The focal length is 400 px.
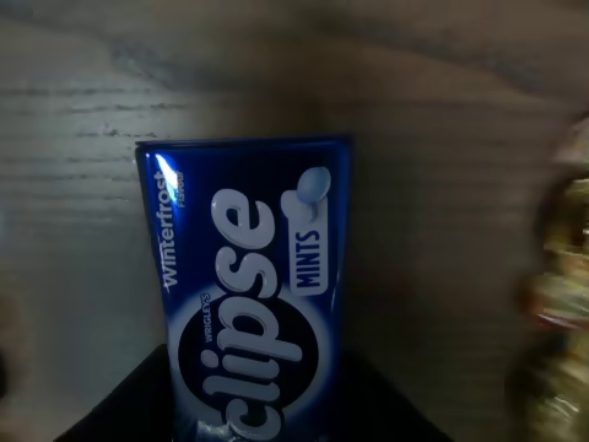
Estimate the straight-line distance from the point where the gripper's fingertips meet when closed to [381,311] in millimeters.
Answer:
32

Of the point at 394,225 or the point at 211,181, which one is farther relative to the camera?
the point at 394,225

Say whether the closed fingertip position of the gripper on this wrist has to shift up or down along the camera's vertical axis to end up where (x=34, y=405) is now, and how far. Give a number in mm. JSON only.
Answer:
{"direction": "down", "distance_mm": 19}

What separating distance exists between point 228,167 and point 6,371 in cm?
8.9

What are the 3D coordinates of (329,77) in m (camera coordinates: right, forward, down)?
(0.008, 0.095, -0.034)

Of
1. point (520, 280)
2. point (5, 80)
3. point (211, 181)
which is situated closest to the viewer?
point (211, 181)

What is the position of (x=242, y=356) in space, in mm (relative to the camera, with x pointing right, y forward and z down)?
(-10, 72, 25)

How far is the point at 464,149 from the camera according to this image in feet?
0.334

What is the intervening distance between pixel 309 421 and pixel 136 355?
61mm

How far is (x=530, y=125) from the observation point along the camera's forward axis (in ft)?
0.336

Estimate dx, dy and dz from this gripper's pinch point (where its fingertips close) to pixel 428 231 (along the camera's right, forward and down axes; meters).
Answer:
(0.041, 0.006, -0.029)

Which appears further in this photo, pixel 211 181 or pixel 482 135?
pixel 482 135

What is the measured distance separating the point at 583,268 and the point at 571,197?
18 millimetres

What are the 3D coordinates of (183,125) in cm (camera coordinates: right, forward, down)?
(-2.7, 9.4, -2.3)

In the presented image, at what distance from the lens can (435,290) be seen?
108mm

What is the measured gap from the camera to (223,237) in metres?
0.068

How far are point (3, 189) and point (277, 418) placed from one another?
0.083 m

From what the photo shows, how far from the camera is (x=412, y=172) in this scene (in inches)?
4.00

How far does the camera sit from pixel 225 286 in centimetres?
7.0

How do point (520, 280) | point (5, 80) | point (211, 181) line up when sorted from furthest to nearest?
point (520, 280), point (5, 80), point (211, 181)

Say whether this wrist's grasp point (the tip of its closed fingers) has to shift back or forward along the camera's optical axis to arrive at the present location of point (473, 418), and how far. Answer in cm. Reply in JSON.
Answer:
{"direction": "forward", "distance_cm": 1.8}

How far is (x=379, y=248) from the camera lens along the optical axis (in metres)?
0.105

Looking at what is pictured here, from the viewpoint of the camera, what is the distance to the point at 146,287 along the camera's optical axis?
101mm

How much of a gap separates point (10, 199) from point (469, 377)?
0.130 m

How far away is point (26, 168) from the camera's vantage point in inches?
3.65

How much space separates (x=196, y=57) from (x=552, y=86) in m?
0.085
